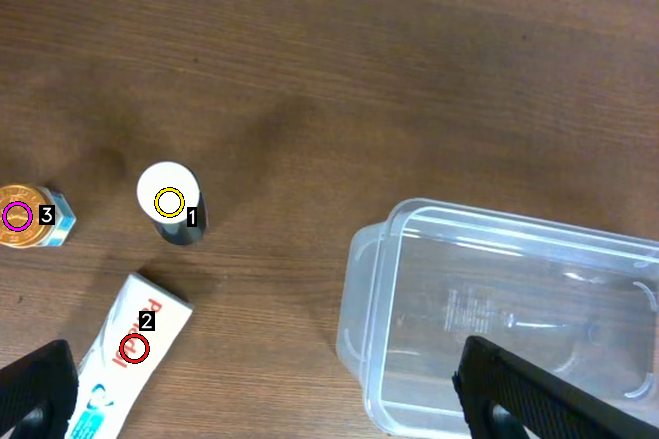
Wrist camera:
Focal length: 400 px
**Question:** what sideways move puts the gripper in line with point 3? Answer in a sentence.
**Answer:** Measured left/right from the fingertips, point 3 sits 15.6 cm left.

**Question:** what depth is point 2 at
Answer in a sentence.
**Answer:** The scene depth at point 2 is 26.3 cm.

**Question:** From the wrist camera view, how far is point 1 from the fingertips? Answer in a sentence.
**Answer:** The gap between the jaw tips and point 1 is about 12.1 cm.

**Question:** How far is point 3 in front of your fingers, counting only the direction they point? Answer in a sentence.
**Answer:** Projected onto the approach axis, the distance from the fingertips to point 3 comes to 14.7 cm.

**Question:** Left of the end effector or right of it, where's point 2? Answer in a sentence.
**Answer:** The side of the gripper that point 2 is on is the left.

